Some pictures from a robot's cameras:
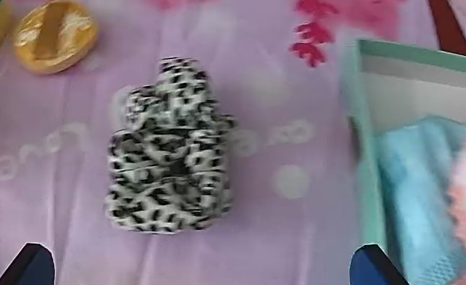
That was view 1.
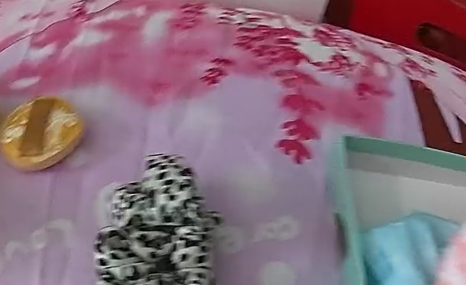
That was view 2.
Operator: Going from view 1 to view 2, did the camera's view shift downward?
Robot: no
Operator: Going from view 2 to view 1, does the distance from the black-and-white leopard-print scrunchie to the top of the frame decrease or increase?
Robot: decrease
